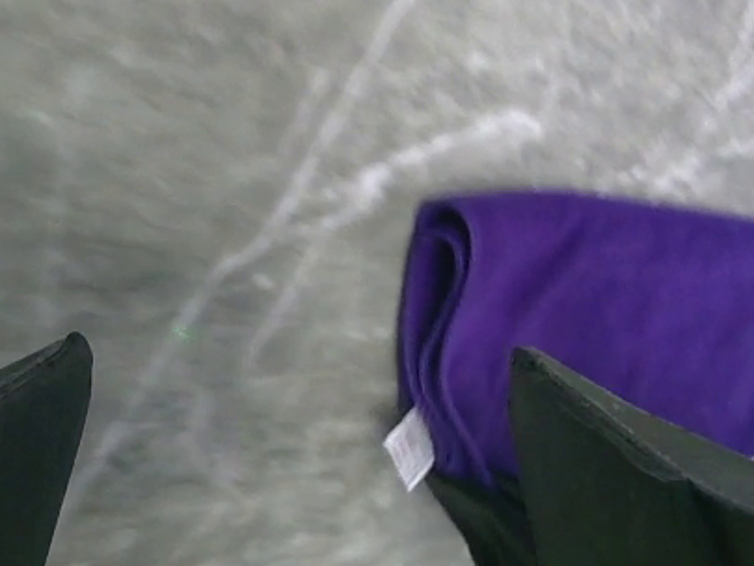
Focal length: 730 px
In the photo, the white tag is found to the right of the gripper.
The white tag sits 12 inches from the camera.
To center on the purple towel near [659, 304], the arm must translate right.
